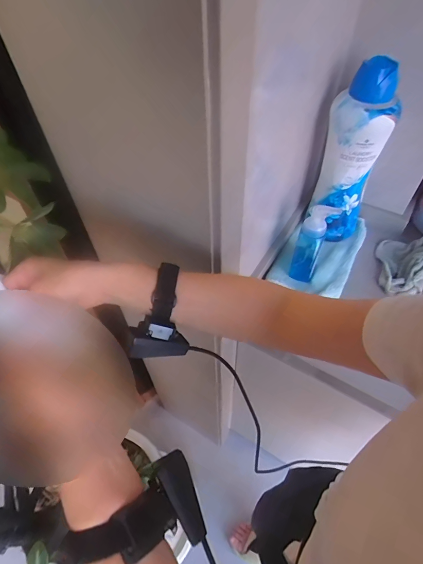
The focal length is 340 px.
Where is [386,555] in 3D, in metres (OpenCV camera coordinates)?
(0.118, 0.184, 0.228)

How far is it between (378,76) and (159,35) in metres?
0.37

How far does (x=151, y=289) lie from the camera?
0.38 metres

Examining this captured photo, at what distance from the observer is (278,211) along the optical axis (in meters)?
0.77

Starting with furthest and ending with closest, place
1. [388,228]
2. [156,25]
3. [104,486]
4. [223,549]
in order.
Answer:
[223,549] > [388,228] > [156,25] > [104,486]

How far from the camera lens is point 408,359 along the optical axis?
280mm

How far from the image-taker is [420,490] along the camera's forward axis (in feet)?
0.76

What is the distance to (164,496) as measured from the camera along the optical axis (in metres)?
0.29

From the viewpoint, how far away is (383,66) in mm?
505

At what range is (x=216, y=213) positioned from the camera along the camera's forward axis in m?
0.40

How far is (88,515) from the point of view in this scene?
9.95 inches

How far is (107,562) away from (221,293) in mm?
250

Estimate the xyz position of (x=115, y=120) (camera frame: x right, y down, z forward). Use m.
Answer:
(-0.111, -0.187, 0.393)

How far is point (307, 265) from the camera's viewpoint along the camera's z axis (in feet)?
2.21

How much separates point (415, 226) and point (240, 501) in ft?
3.53

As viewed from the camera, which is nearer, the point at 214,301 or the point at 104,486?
the point at 104,486

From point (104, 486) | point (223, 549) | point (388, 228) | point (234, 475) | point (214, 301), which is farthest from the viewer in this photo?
point (234, 475)

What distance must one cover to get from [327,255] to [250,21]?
1.581ft

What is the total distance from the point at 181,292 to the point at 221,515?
112.6 centimetres

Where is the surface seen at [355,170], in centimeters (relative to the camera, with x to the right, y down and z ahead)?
(26.1, -20.2, 61.4)

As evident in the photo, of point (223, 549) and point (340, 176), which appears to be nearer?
point (340, 176)

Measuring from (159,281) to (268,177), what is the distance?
45.4 cm

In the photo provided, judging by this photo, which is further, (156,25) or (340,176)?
(340,176)
